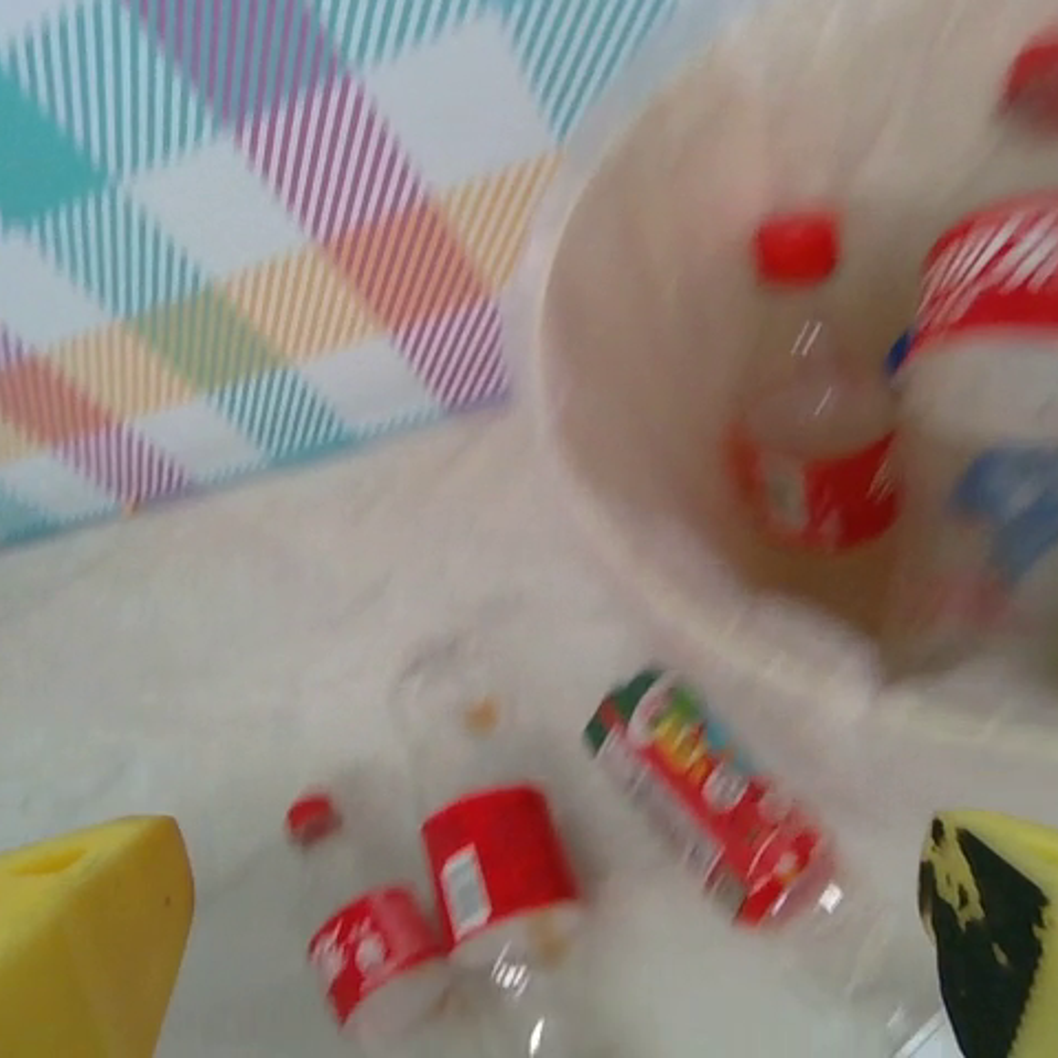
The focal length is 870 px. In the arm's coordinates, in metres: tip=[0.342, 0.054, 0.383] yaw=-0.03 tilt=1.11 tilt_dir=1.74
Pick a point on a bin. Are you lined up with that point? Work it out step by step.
Bin: at (660, 441)
Spot straight below the gripper: below the image
Offset right in the image ≈ -0.009 m
Offset up in the image ≈ 0.166 m
Image right, in the arm's axes = (cos(yaw), sin(yaw)) = (cos(-0.03), sin(-0.03)) = (1.000, -0.030)
Image up, in the arm's axes = (-sin(yaw), cos(yaw)) = (0.030, 1.000)
Move = offset right × image right + offset up × image up = -0.009 × (1.000, -0.030) + 0.166 × (0.030, 1.000) = (-0.004, 0.166) m
Target = tip + move = (0.342, 0.054) + (-0.004, 0.166) = (0.338, 0.220) m
Distance to move = √((-0.004)² + 0.166²) = 0.166 m
Lined up (within 0.02 m)? 0.166 ≥ 0.02, so no
